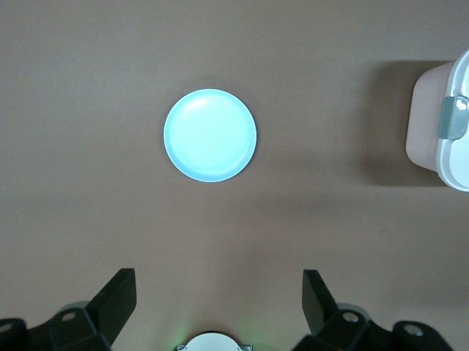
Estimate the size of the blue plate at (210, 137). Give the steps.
Physical size ≈ 18.4 cm
Edges: (210, 89), (210, 181)
Apparent size = 181 − 89 = 92 px
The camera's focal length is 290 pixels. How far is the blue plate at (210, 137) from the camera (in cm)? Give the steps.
Distance = focal length × physical size ÷ apparent size = 290 × 18.4 ÷ 92 = 58.0 cm
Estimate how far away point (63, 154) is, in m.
0.588
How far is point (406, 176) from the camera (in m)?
0.612
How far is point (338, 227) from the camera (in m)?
0.634
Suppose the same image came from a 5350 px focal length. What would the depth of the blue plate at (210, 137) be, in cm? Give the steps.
Distance = focal length × physical size ÷ apparent size = 5350 × 18.4 ÷ 92 = 1070.0 cm
